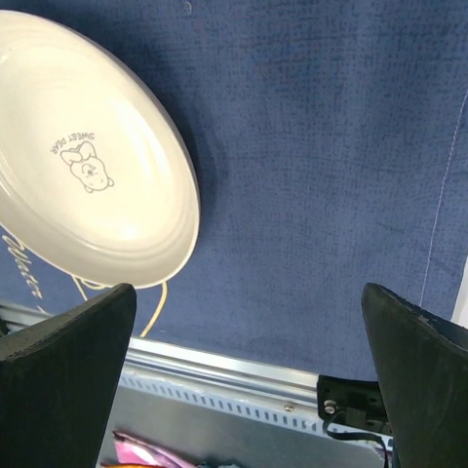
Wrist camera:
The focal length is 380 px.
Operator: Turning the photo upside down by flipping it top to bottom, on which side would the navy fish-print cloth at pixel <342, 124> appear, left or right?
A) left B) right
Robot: B)
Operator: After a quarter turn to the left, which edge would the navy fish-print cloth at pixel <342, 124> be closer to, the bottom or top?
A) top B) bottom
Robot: A)
